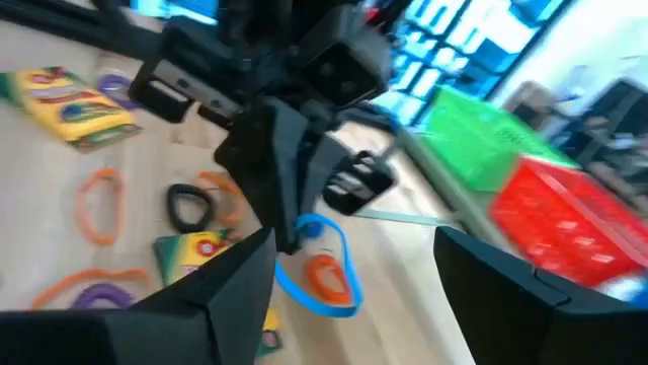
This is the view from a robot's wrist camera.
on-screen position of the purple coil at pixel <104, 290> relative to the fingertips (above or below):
below
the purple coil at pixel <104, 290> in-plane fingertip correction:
15.8 cm left / 8.5 cm down
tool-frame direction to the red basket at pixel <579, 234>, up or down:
down
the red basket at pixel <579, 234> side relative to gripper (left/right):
right
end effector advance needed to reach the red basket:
10.7 cm
